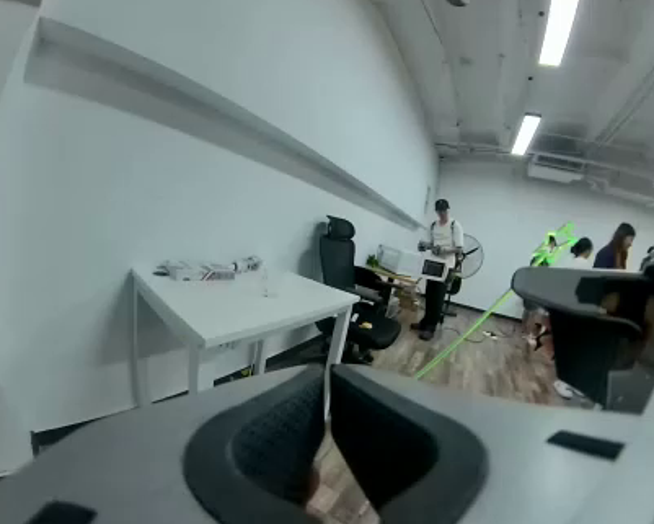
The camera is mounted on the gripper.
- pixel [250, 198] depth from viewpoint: 49.8 in.
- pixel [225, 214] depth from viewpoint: 45.7 in.
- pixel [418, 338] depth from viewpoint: 109.6 in.
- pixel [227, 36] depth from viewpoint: 28.0 in.
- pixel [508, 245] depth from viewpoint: 171.0 in.
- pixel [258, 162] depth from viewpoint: 49.0 in.
